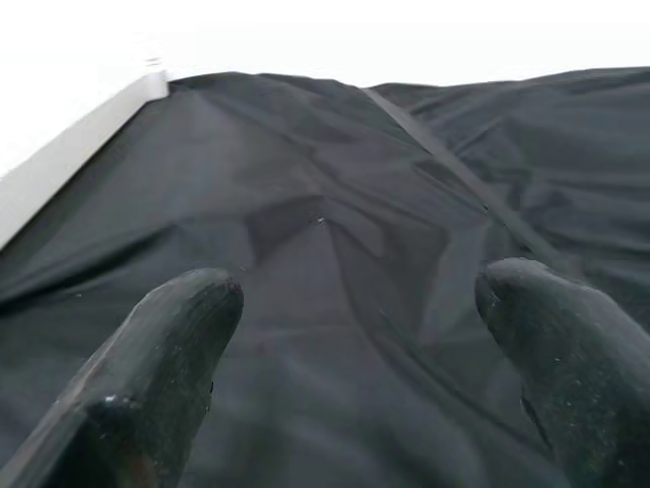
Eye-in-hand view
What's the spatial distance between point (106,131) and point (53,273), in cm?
25.3 cm
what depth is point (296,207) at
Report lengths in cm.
25.9 cm
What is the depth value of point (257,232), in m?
0.238 m
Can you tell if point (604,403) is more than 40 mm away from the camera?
yes
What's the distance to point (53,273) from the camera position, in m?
0.200 m
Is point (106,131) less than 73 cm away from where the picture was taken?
yes
